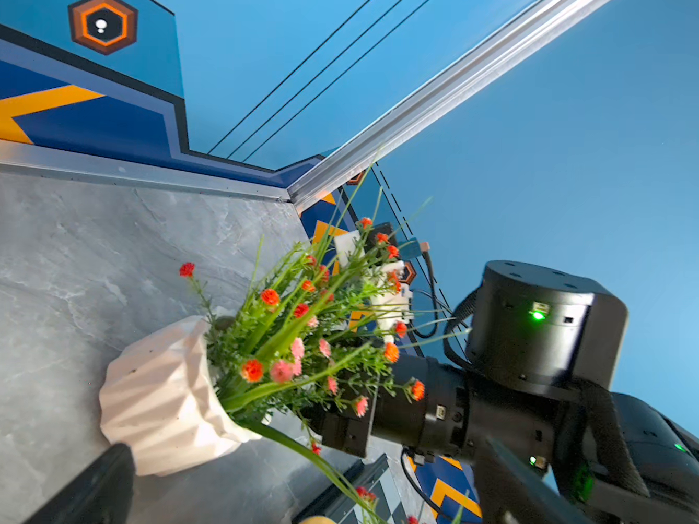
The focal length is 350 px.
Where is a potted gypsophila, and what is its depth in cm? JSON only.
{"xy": [197, 383], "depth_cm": 20.3}
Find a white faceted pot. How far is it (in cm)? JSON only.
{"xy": [162, 412], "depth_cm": 21.0}
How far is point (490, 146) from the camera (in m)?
0.565
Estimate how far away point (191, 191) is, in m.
0.426
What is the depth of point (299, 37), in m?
0.346
